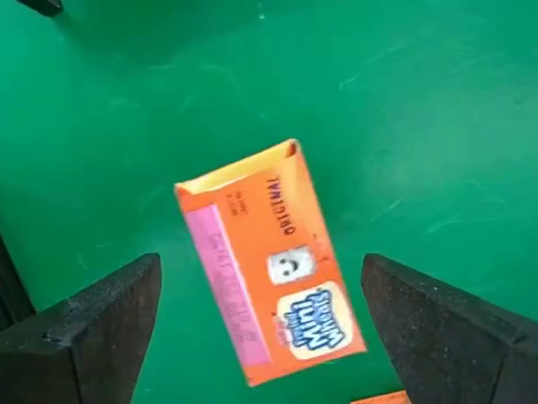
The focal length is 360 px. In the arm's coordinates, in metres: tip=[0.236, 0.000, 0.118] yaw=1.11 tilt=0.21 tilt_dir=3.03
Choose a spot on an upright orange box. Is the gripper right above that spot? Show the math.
Upright orange box: pixel (271, 264)
Spot straight below the gripper: (263, 266)
Offset right in the image ≈ 0.003 m
Offset up in the image ≈ 0.001 m
Image right, in the arm's axes = (cos(yaw), sin(yaw)) = (cos(1.11), sin(1.11)) = (0.445, 0.896)
Image up, in the arm's axes = (-sin(yaw), cos(yaw)) = (-0.896, 0.445)
Move = offset right × image right + offset up × image up = 0.003 × (0.445, 0.896) + 0.001 × (-0.896, 0.445) = (0.000, 0.003) m
Goal = tip + move = (0.236, 0.000) + (0.000, 0.003) = (0.236, 0.003) m
Length of the move = √(0.000² + 0.003²) = 0.003 m
Lined up (within 0.02 m)? 0.003 < 0.02, so yes
